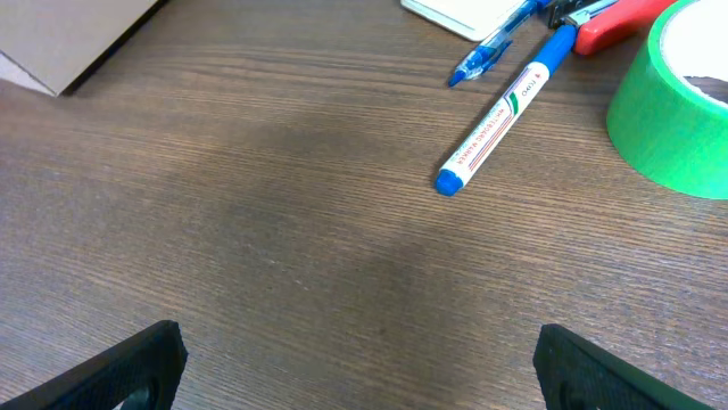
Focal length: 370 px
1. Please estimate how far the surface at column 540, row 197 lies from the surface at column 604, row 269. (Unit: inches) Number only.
1.8
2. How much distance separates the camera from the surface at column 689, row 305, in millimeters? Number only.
157
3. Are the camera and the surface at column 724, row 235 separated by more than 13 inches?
Nope
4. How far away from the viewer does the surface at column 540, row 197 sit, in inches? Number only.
7.6
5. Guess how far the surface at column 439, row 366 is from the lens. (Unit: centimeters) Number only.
16.5
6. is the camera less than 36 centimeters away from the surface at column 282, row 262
Yep
